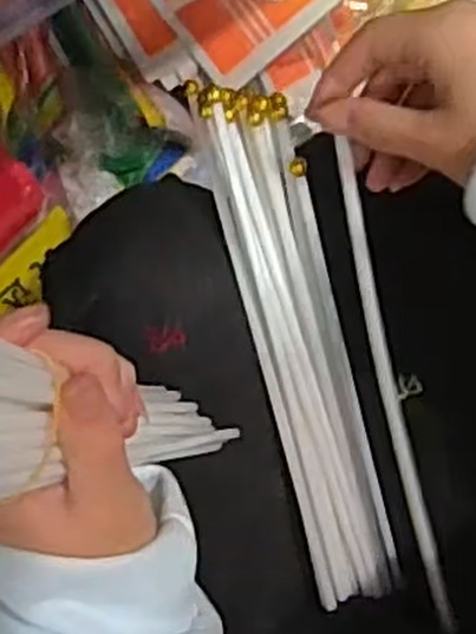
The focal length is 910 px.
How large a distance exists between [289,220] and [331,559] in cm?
18.2

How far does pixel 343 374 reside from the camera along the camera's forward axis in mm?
464

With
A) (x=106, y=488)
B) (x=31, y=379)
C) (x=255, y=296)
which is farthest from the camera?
(x=255, y=296)

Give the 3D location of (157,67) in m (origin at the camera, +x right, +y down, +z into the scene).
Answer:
(-0.055, -0.171, 0.647)

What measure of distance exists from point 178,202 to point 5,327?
231mm

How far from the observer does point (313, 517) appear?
1.565 feet

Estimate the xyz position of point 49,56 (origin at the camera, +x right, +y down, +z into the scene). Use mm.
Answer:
(-134, -184, 668)

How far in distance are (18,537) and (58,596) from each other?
3.3cm

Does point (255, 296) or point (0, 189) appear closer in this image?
point (255, 296)

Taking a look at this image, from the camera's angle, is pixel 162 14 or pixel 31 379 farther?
pixel 162 14

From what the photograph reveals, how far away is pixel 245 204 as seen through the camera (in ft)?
1.458

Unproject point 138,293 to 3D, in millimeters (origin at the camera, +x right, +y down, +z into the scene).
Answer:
(-51, -12, 473)

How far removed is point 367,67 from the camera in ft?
1.238

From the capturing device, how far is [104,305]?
48.4 cm

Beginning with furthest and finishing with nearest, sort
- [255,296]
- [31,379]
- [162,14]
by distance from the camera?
[162,14], [255,296], [31,379]

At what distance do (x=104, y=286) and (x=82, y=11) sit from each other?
0.825 ft

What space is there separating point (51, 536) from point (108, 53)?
0.442 m

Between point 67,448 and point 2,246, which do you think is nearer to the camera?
point 67,448

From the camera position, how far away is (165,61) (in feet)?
2.123

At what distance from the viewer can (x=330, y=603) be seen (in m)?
0.479

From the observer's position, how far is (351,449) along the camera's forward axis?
47.6 centimetres

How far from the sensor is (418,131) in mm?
357

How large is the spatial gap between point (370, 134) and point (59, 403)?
0.587ft
